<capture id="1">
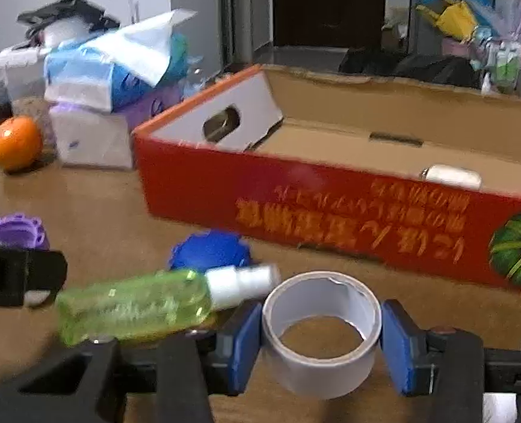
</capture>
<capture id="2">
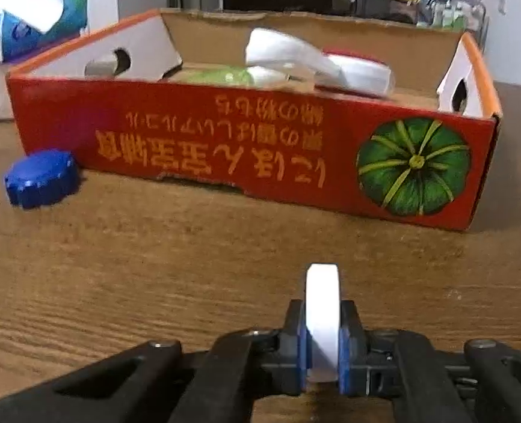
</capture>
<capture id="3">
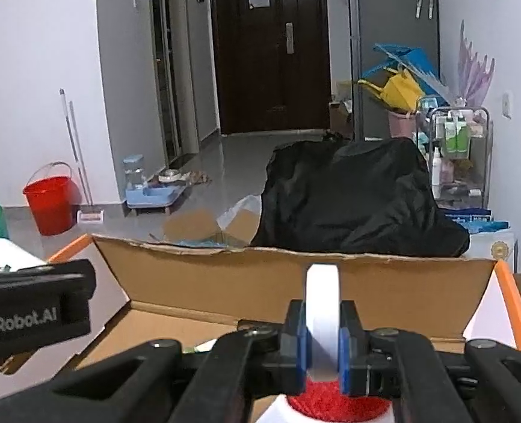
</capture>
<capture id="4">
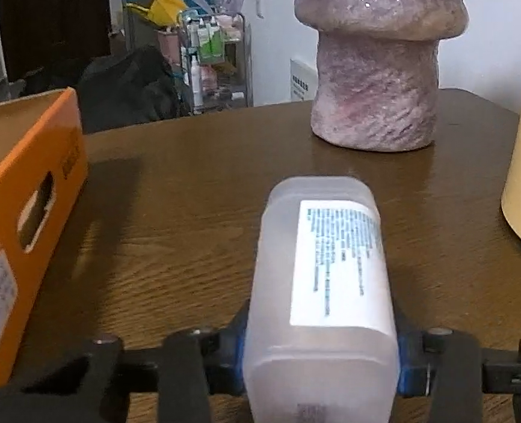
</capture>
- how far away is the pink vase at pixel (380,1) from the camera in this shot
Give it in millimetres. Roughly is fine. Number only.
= 272
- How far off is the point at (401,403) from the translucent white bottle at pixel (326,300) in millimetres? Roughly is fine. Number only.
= 69
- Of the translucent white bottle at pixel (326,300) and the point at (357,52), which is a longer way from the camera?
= point at (357,52)
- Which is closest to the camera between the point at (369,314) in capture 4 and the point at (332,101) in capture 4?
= point at (369,314) in capture 4
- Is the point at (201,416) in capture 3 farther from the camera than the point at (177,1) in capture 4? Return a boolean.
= False
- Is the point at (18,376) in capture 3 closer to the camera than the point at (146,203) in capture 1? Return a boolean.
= True
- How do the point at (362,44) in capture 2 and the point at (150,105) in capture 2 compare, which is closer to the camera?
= point at (150,105) in capture 2
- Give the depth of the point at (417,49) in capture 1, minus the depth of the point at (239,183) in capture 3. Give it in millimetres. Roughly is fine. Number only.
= -441
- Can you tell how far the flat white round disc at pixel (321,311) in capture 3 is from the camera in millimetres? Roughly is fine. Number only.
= 117
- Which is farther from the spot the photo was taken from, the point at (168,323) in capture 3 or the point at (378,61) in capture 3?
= point at (378,61) in capture 3
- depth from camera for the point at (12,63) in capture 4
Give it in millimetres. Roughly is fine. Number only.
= 3940
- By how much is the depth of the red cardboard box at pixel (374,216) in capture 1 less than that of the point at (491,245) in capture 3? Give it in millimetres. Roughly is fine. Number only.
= 1123
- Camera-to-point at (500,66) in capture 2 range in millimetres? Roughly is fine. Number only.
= 1500
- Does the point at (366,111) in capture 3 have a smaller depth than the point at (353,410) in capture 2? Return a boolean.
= False
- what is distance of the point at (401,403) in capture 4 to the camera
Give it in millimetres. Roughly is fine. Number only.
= 143
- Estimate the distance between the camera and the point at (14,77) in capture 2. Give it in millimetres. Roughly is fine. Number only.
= 283
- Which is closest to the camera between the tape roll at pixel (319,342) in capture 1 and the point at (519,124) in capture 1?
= tape roll at pixel (319,342) in capture 1
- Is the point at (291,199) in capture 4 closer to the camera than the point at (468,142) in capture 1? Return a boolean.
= True
